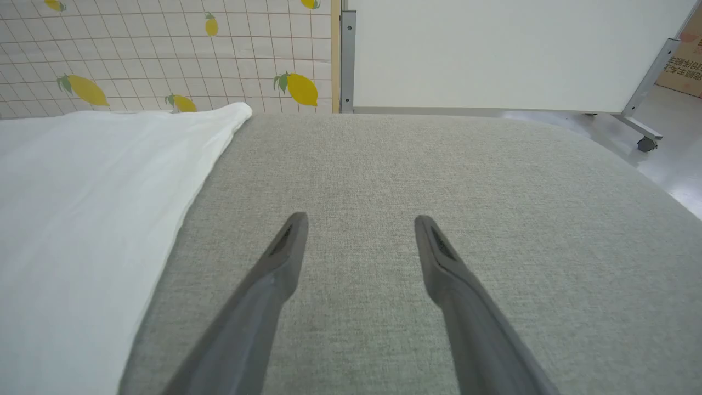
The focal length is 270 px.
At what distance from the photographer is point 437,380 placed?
99 mm

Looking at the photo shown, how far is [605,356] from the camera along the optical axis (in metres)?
0.109

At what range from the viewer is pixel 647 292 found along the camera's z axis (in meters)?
0.140

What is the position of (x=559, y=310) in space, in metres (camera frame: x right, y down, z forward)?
(0.098, 0.053, 0.123)

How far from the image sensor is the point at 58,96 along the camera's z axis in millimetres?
717

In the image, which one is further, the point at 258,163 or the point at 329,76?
the point at 329,76

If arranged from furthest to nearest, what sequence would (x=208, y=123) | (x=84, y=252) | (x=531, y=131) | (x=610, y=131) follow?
(x=610, y=131), (x=531, y=131), (x=208, y=123), (x=84, y=252)

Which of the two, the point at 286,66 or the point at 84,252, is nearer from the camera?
the point at 84,252

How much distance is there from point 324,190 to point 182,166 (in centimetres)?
10.5

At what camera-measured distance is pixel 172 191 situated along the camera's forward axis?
0.168 m

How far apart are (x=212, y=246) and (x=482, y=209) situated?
160 mm

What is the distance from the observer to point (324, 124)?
0.261m

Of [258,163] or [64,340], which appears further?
[258,163]

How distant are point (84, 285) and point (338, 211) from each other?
0.126 meters

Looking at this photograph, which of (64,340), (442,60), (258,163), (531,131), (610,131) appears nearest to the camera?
(64,340)

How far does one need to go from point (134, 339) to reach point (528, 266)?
18.3 centimetres

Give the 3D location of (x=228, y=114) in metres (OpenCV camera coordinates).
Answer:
(-0.117, -0.080, 0.258)

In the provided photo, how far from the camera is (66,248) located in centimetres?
13.1

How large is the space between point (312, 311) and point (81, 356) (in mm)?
88

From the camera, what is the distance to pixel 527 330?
0.377 feet

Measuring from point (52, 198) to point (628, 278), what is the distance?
0.343m

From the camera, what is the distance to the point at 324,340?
4.19 inches

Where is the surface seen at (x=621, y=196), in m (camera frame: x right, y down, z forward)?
(0.221, -0.001, 0.211)
